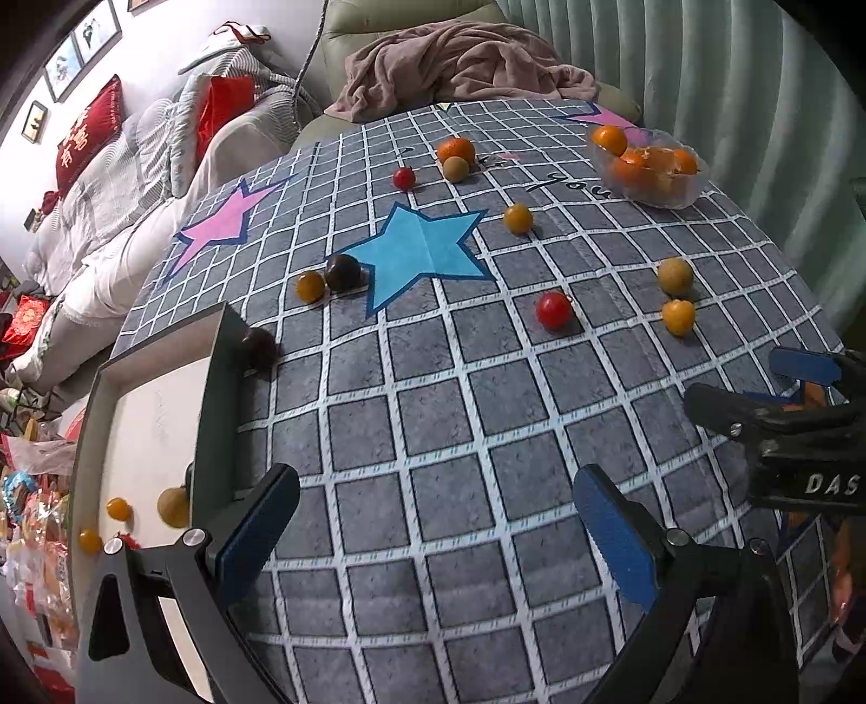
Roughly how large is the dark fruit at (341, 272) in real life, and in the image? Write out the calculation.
Actual span: about 2.6 cm
Edge pixels: (324, 278), (360, 266)
Span in the image = sqrt((360 - 324)^2 + (278 - 266)^2) = 38 px
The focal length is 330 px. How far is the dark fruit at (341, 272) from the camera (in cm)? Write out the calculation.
Depth = focal length * actual span / span in the image = 330 * 2.6 / 38 = 22.6 cm
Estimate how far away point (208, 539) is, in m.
0.062
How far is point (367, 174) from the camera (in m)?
0.327
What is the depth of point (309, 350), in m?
0.204
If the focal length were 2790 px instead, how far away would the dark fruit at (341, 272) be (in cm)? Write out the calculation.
Depth = focal length * actual span / span in the image = 2790 * 2.6 / 38 = 190.9 cm
